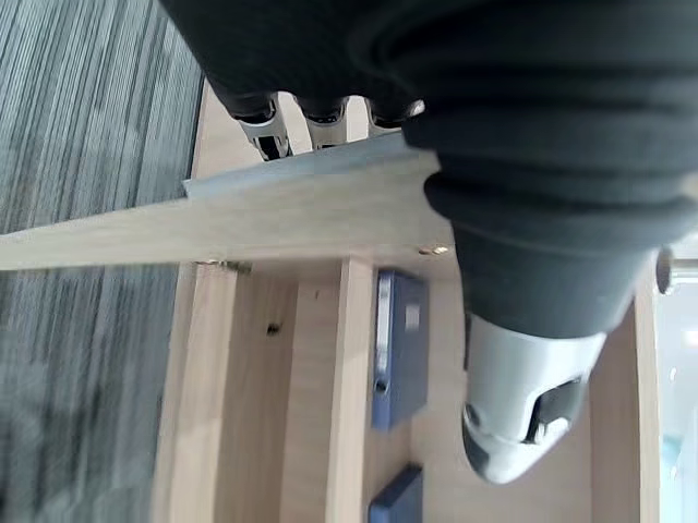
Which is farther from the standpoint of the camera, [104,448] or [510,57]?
[104,448]

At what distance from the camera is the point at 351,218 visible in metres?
0.143

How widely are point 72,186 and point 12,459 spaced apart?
437 millimetres

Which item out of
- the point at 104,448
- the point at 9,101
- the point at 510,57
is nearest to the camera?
the point at 510,57

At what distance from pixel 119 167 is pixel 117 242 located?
58.1 cm

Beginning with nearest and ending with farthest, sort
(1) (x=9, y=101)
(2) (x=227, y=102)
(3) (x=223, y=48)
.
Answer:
(3) (x=223, y=48), (2) (x=227, y=102), (1) (x=9, y=101)

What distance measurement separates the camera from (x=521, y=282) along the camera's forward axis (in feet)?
0.212

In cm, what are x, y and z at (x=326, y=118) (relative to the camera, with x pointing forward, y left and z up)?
(12.6, 1.1, 6.0)

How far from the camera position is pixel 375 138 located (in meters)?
0.115

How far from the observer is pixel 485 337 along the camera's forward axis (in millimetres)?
80

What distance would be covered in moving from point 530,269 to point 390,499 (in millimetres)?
676

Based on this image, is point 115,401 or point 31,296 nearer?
point 31,296

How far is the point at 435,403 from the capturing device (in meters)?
0.755

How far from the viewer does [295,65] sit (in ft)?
0.235

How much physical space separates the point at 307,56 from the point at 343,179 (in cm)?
4.8

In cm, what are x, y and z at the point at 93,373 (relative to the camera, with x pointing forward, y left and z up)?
(61.3, 47.1, -16.7)

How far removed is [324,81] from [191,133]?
85.1 cm

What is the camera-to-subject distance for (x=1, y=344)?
50.5cm

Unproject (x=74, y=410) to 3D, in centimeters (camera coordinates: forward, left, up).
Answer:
(58.7, 48.3, -22.4)

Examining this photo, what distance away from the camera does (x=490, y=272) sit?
0.069 meters

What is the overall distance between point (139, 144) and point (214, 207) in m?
0.703

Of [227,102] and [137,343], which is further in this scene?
[137,343]

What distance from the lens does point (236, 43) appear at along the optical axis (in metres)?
0.070
